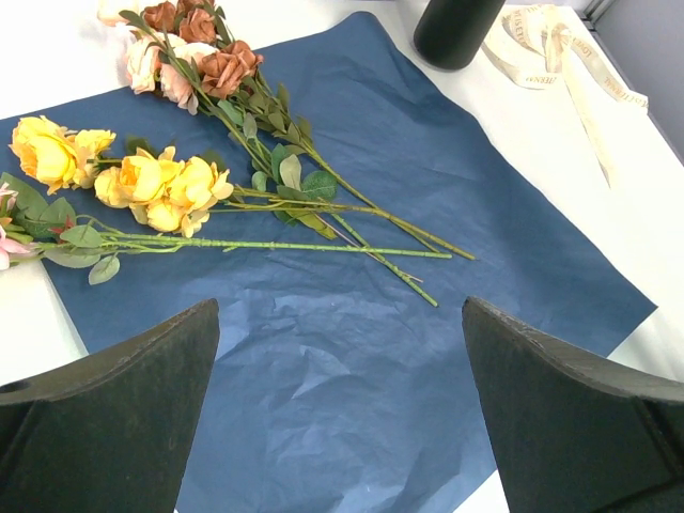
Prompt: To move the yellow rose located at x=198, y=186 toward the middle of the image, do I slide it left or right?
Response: Right.

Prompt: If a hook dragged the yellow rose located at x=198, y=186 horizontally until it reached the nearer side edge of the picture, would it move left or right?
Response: Left.

